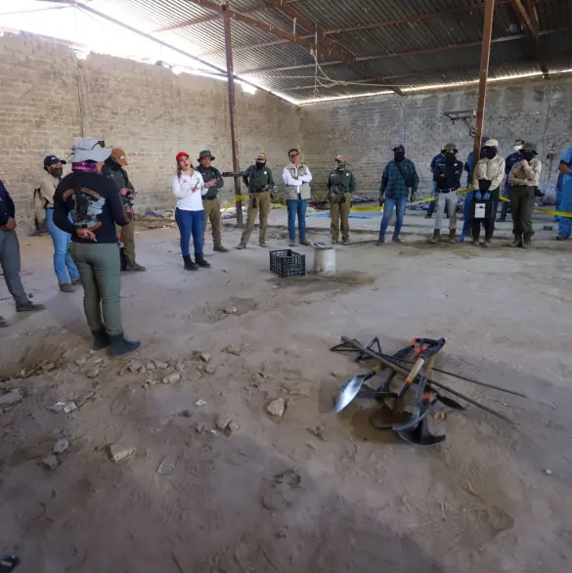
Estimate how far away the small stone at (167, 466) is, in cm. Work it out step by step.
Opposite edges: (172, 456), (162, 475)
Physical size: about 10.3 cm
Apparent size = sqrt((172 - 162)^2 + (475 - 456)^2) = 21 px
Focal length: about 420 px
Distance from the camera = focal length * physical size / apparent size = 420 * 10.3 / 21 = 206.0 cm
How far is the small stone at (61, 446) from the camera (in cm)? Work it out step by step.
Opposite edges: (67, 440), (53, 453)
Physical size: about 10.1 cm
Apparent size = sqrt((67 - 53)^2 + (453 - 440)^2) = 19 px
Distance from the camera = focal length * physical size / apparent size = 420 * 10.1 / 19 = 223.3 cm
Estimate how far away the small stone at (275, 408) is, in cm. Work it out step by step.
Opposite edges: (266, 407), (286, 407)
Physical size: about 11.9 cm
Apparent size = 286 - 266 = 20 px
Distance from the camera = focal length * physical size / apparent size = 420 * 11.9 / 20 = 249.9 cm
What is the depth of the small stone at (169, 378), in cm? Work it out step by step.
Opposite edges: (162, 382), (180, 374)
Physical size: about 13.2 cm
Apparent size = sqrt((180 - 162)^2 + (382 - 374)^2) = 20 px
Distance from the camera = focal length * physical size / apparent size = 420 * 13.2 / 20 = 277.2 cm
